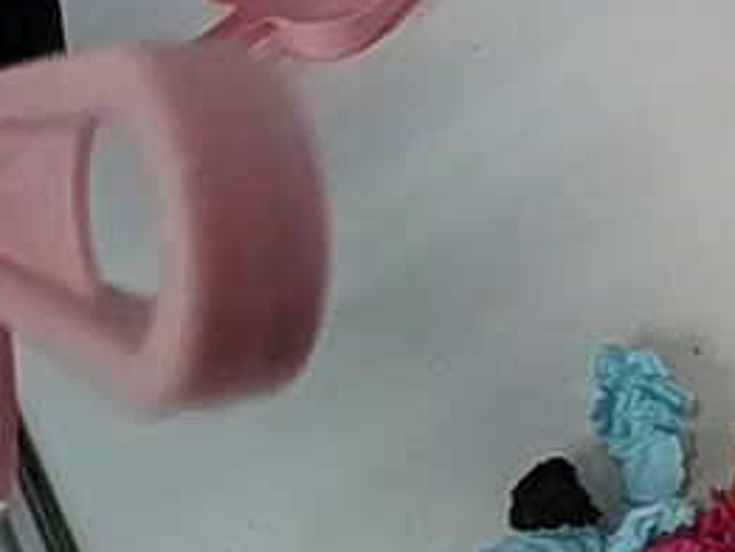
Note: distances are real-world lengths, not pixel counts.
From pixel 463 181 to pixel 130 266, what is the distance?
18.1 centimetres

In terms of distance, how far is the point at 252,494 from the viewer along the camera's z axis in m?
0.43

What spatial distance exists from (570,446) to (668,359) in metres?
0.06

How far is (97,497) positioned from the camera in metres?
0.45

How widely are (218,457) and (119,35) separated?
0.36 meters

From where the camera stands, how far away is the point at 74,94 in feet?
0.42

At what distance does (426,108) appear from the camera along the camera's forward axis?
0.55 metres

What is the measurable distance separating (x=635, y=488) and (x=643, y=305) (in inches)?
3.70

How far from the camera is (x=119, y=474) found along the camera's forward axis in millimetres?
455

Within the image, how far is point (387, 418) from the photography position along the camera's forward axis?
1.437ft

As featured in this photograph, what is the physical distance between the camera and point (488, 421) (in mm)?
424

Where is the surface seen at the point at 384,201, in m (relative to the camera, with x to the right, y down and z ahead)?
(0.009, -0.039, 0.513)

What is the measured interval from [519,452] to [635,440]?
0.170 feet

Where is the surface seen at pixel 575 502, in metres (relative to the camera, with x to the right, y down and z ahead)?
(0.083, 0.088, 0.368)

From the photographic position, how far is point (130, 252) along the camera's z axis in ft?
1.66

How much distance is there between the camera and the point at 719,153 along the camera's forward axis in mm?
476

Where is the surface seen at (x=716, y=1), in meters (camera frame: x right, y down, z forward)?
(0.210, -0.161, 0.538)
